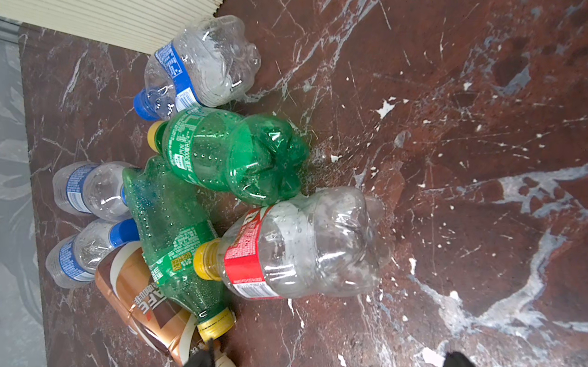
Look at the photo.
Prompt: What distance separates the spot at pixel column 111, row 80 from the camera? Measure in millimeters. Digits only.
Response: 447

Prompt: Assess if the spot at pixel column 55, row 106 is at a larger distance from the camera than the spot at pixel column 324, row 7.
Response: yes

Prompt: What's the camera's distance to the spot at pixel column 546, row 158? Measure in millimeters. Digits only.
Response: 154

